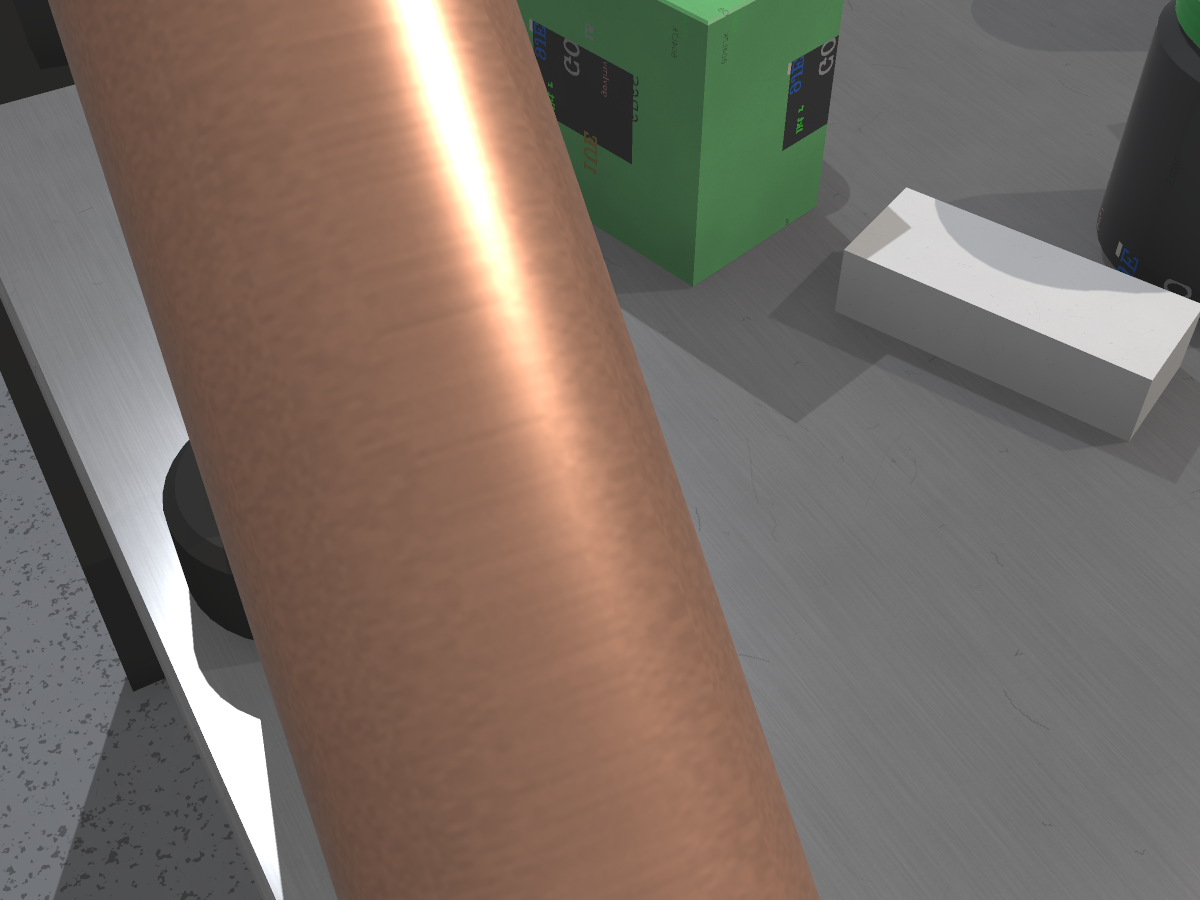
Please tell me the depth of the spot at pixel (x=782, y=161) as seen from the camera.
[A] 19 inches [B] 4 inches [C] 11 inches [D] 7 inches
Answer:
A
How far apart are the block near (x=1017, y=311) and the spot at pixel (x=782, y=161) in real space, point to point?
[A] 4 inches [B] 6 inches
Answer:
A
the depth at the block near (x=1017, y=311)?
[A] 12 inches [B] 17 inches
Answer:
B
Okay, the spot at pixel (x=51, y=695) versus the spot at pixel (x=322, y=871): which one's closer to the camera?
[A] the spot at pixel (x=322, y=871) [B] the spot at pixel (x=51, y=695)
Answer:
A
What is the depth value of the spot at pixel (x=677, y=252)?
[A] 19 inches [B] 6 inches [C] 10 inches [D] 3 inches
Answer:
A
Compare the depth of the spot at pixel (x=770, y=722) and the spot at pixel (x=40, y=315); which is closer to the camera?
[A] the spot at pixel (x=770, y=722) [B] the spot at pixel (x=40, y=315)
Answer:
A
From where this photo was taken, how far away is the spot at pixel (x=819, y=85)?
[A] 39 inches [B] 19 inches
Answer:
B
